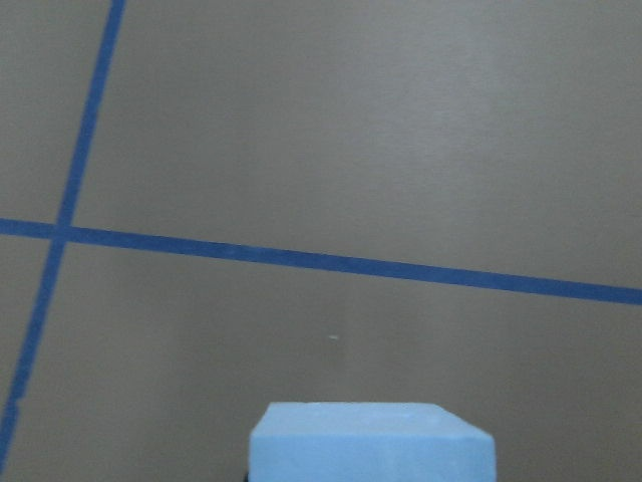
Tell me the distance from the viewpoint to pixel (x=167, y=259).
Approximately 0.300 meters
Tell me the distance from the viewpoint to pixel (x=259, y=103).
Approximately 0.321 meters
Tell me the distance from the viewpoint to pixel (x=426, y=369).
Approximately 0.289 meters
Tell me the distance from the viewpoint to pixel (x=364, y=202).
Approximately 0.308 meters
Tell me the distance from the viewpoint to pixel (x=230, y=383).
Approximately 0.286 meters
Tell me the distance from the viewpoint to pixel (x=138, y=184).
Approximately 0.310 meters
